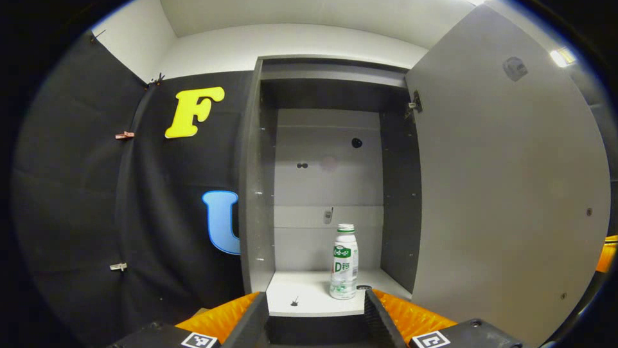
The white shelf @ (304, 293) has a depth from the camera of 41.9 centimeters.
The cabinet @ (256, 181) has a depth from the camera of 41.3 centimeters.
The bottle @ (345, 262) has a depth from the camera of 40.1 centimeters.
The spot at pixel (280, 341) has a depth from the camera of 38.9 centimeters.
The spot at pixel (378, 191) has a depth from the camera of 65.2 centimeters.
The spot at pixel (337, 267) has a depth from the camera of 40.6 centimeters.
